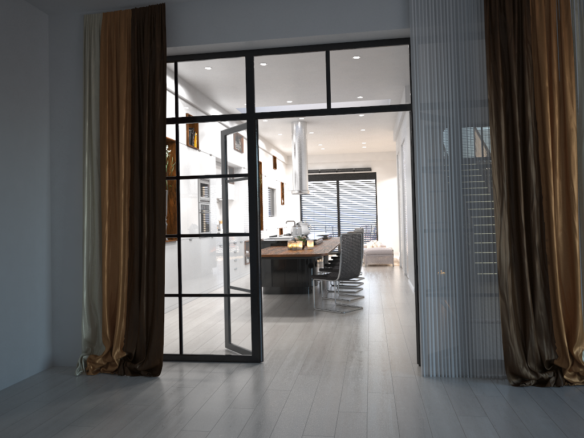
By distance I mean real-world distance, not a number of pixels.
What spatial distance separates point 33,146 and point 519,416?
4116mm

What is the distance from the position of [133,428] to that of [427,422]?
1.75m

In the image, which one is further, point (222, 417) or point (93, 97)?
point (93, 97)

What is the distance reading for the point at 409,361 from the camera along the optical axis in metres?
4.26

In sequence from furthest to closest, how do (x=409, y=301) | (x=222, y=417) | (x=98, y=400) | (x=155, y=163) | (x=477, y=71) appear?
(x=409, y=301), (x=155, y=163), (x=477, y=71), (x=98, y=400), (x=222, y=417)

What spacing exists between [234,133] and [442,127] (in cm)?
174

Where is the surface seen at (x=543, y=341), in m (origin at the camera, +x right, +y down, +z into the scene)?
(1.81, 0.98, 3.65)

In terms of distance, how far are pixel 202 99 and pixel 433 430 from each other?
3157 mm

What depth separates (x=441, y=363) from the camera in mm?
3829

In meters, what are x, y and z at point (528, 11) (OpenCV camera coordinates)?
(1.77, -1.45, 3.77)

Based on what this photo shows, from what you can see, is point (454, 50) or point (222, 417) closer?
point (222, 417)

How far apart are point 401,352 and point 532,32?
2845mm

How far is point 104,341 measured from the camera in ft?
13.6

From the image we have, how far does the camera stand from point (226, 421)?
3087 mm

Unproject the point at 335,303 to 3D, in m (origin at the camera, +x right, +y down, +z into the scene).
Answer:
(0.61, 1.37, 7.11)

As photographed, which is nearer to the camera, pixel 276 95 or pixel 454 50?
pixel 454 50

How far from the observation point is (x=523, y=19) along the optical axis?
3748mm

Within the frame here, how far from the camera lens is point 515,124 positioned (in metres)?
3.69

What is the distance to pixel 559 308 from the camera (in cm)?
359

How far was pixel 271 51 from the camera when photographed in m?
4.36

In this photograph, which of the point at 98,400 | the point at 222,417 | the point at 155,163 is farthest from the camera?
the point at 155,163

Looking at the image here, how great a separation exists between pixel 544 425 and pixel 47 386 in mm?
3425

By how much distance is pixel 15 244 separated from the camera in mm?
3974
